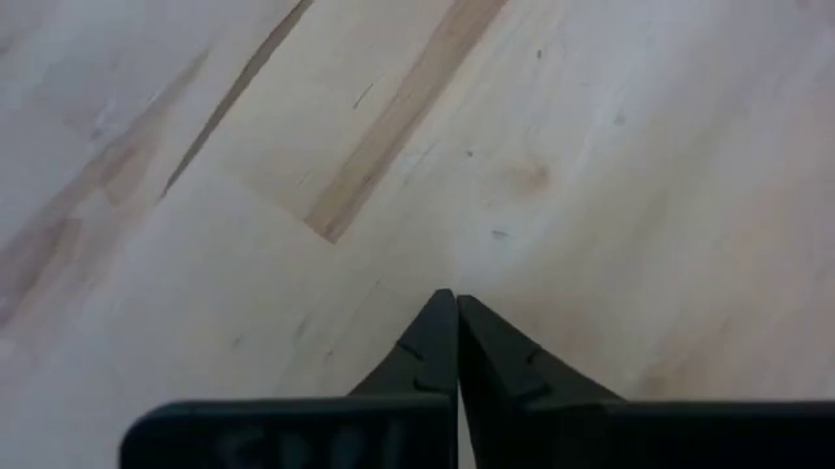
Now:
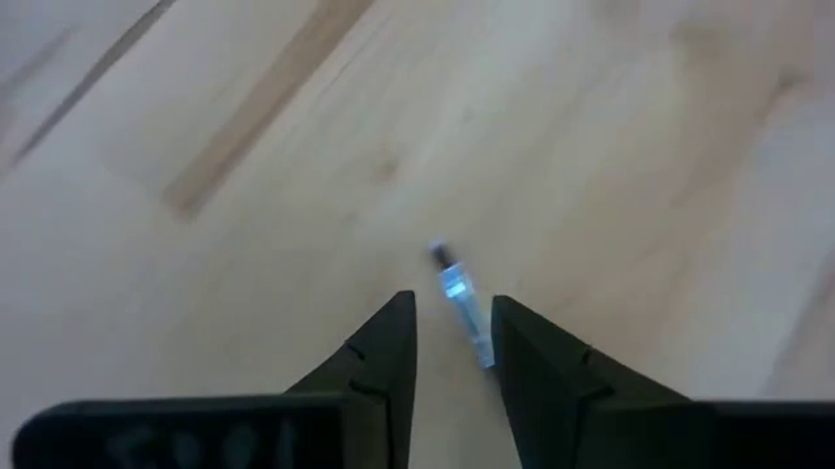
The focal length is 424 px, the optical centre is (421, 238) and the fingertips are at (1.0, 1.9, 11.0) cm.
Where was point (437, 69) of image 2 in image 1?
[587, 64]
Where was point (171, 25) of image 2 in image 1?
[309, 29]
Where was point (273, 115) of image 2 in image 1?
[413, 122]
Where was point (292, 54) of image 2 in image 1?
[430, 55]
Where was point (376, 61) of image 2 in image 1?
[520, 57]
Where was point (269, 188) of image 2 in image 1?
[411, 204]
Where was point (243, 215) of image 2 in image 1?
[386, 235]
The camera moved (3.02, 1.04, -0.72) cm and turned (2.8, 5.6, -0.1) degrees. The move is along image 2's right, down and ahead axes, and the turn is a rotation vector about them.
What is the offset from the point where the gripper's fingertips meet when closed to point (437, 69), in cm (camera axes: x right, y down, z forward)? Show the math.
In image 1: (587, 64)
Lens distortion: small
With the camera's turn undone = (587, 64) rotated by (-2.8, -5.6, 0.1) degrees = (539, 93)
Parallax in x = 539 - 437 = 102 px
Pixels from centre = 539 - 421 = 118 px
Depth = (focal length · move right - pixels from centre · move ahead) / parallax = (424 · 3.02 - 118 · (-0.72)) / 102 = (1280.48 - (-84.96)) / 102 = 1365.44 / 102 = 13.4 cm
Right of the camera = (x - centre x) · depth / focal length = (437 - 421) · 13.4 / 424 = 0.5 cm
Down from the camera = (y - centre y) · depth / focal length = (69 - 238) · 13.4 / 424 = -5.3 cm
From the fingertips = (right, down, depth) - fingertips = (0.5, -5.3, 13.4) - (1.0, 1.9, 11.0) = (-0.5, -7.2, 2.4) cm
Would the fingertips close on that exact spot? no
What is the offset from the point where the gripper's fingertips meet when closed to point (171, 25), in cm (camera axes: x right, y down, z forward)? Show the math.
In image 1: (309, 29)
Lens distortion: small
With the camera's turn undone = (309, 29) rotated by (-2.8, -5.6, 0.1) degrees = (267, 48)
Parallax in x = 267 - 171 = 96 px
Pixels from centre = 267 - 421 = -154 px
Depth = (focal length · move right - pixels from centre · move ahead) / parallax = (424 · 3.02 - (-154) · (-0.72)) / 96 = (1280.48 - 110.88) / 96 = 1169.6 / 96 = 12.2 cm
Right of the camera = (x - centre x) · depth / focal length = (171 - 421) · 12.2 / 424 = -7.2 cm
Down from the camera = (y - centre y) · depth / focal length = (25 - 238) · 12.2 / 424 = -6.1 cm
From the fingertips = (right, down, depth) - fingertips = (-7.2, -6.1, 12.2) - (1.0, 1.9, 11.0) = (-8.2, -8.0, 1.2) cm
Would the fingertips close on that exact spot? no
